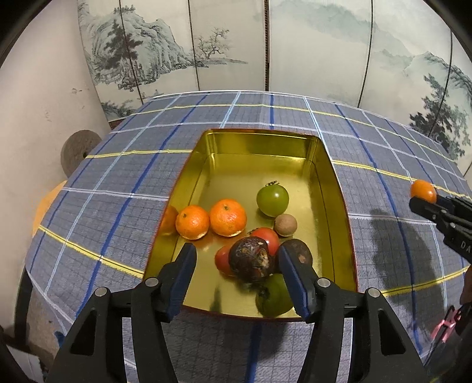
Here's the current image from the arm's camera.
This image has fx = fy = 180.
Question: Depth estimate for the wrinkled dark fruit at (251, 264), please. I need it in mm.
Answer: 130 millimetres

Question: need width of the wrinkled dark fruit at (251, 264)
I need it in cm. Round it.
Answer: 3 centimetres

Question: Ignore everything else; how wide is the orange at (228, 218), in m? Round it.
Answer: 0.04 metres

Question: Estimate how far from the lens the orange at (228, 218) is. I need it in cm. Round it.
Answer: 18 centimetres

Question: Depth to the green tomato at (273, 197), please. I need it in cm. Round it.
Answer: 19 centimetres

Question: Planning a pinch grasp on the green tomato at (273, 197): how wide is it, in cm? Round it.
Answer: 4 centimetres

